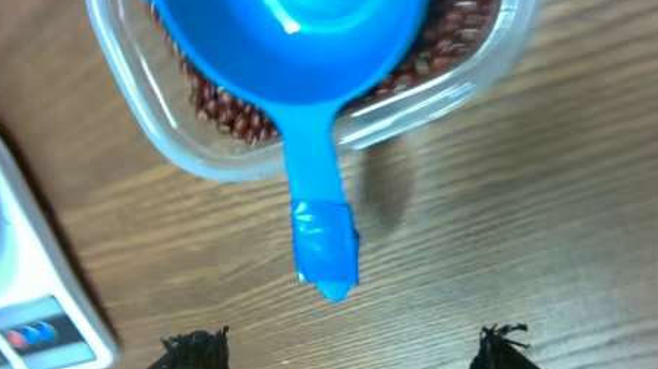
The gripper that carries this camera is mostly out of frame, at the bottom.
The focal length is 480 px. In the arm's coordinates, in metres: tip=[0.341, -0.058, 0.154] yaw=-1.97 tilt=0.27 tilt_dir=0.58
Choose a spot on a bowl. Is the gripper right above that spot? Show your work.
Bowl: at (217, 157)
Going straight down, the gripper lands at: (427, 168)
Offset right in the picture ≈ -0.079 m
Offset up in the picture ≈ 0.017 m
Picture right, in the arm's axes = (cos(yaw), sin(yaw)) = (cos(-1.97), sin(-1.97)) = (-0.389, -0.921)
Picture up, in the arm's axes = (-sin(yaw), cos(yaw)) = (0.921, -0.389)
Move = offset right * picture right + offset up * picture up = -0.079 * (-0.389, -0.921) + 0.017 * (0.921, -0.389) = (0.046, 0.066) m
New position = tip + move = (0.341, -0.058) + (0.046, 0.066) = (0.387, 0.008) m
Distance to move = sqrt(0.046^2 + 0.066^2) = 0.080 m
Lined up (within 0.02 m)? 0.080 >= 0.02, so no
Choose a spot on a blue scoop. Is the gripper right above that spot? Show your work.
Blue scoop: at (289, 0)
Going straight down, the gripper lands at: (427, 168)
Offset right in the picture ≈ -0.049 m
Offset up in the picture ≈ 0.077 m
Picture right, in the arm's axes = (cos(yaw), sin(yaw)) = (cos(-1.97), sin(-1.97)) = (-0.389, -0.921)
Picture up, in the arm's axes = (-sin(yaw), cos(yaw)) = (0.921, -0.389)
Move = offset right * picture right + offset up * picture up = -0.049 * (-0.389, -0.921) + 0.077 * (0.921, -0.389) = (0.090, 0.015) m
New position = tip + move = (0.341, -0.058) + (0.090, 0.015) = (0.431, -0.043) m
Distance to move = sqrt(0.090^2 + 0.015^2) = 0.091 m
Lined up (within 0.02 m)? 0.091 >= 0.02, so no
